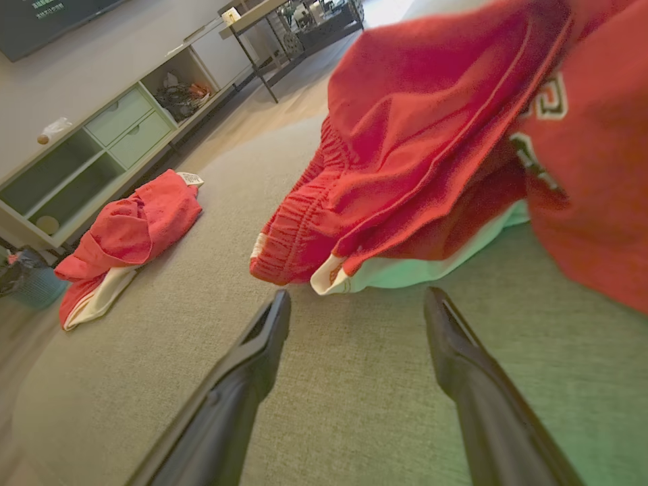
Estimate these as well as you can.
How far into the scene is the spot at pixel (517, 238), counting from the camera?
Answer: approx. 6.2 inches
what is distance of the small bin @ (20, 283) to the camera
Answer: approx. 59.1 inches
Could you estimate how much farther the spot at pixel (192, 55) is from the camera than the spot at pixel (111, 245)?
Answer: approx. 69.2 inches
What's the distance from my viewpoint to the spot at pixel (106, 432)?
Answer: approx. 9.7 inches
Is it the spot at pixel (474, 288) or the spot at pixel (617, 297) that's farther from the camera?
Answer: the spot at pixel (474, 288)
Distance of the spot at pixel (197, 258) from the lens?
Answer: approx. 12.7 inches
